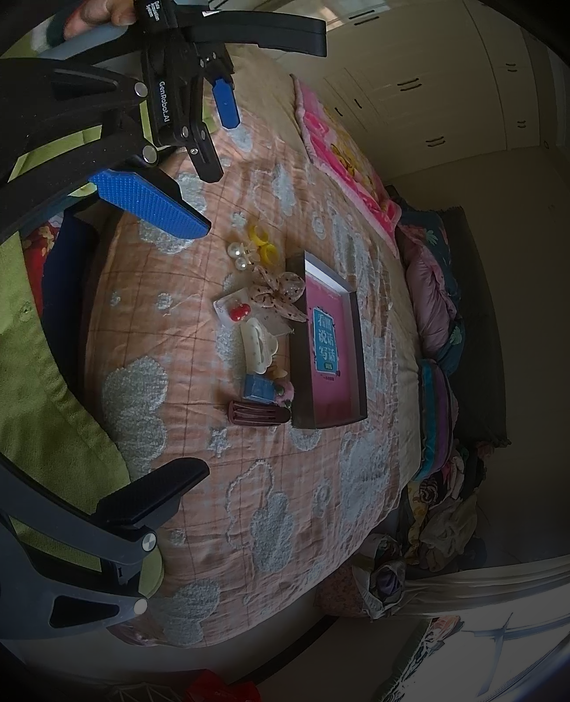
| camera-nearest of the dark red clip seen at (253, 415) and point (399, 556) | dark red clip seen at (253, 415) |
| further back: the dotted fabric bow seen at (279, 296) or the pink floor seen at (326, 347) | pink floor |
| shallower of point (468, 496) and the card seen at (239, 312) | card seen at (239, 312) |
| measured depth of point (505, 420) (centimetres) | 160.9 |
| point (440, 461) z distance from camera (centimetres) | 116.5 |
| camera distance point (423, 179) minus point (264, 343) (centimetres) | 189.8 |
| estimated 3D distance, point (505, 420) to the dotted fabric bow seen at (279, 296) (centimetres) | 233.0 |
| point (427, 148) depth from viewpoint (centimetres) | 192.3 |
